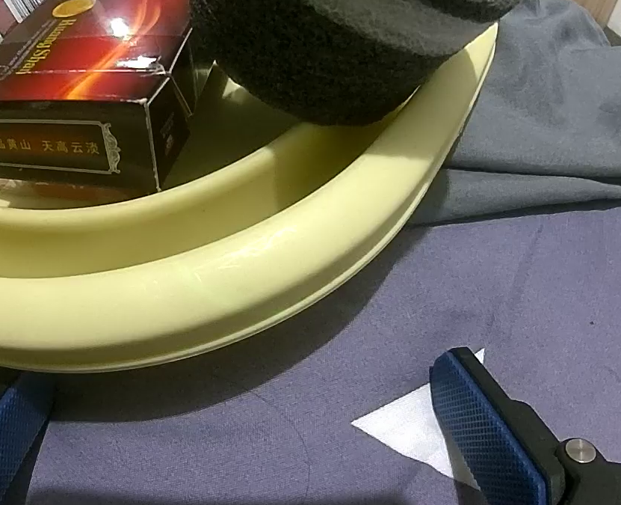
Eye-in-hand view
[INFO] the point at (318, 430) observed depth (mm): 107
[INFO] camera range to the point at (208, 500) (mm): 94
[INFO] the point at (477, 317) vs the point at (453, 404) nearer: point at (453, 404)
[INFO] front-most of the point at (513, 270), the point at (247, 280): point at (247, 280)
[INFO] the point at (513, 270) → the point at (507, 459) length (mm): 73
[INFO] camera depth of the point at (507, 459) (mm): 81
